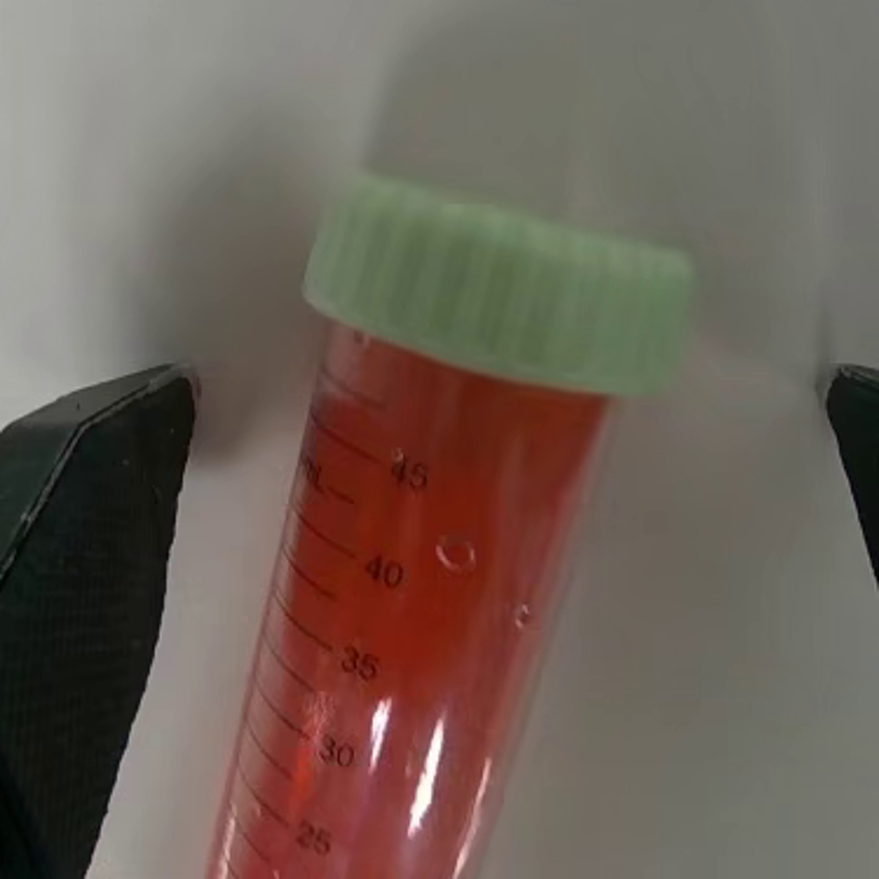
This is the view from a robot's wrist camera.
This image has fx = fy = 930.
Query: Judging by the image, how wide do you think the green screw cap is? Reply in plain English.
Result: From the image, the width of the green screw cap is estimated at 0.6 inches.
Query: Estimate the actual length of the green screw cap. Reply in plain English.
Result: The estimate for the length of the green screw cap is 1.5 inches.
